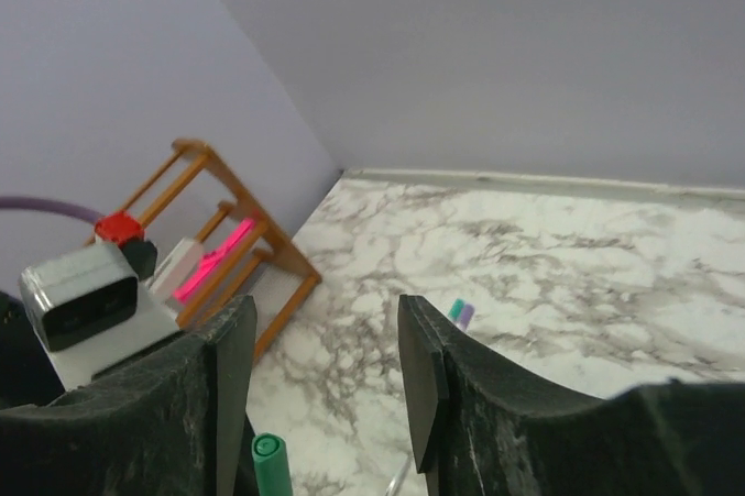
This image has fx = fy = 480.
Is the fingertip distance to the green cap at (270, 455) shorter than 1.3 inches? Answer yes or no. no
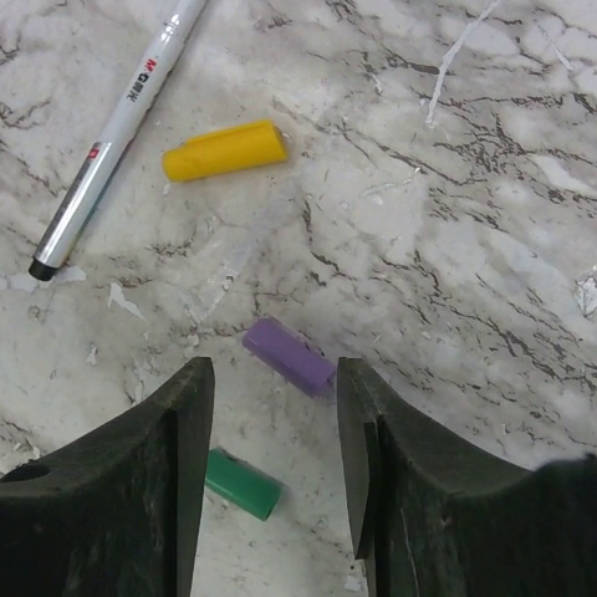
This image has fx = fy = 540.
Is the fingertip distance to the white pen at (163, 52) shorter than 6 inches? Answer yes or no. yes
